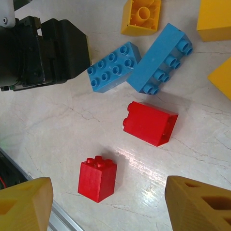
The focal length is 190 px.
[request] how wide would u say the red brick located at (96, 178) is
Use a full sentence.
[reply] The true width of the red brick located at (96, 178) is 44 mm.
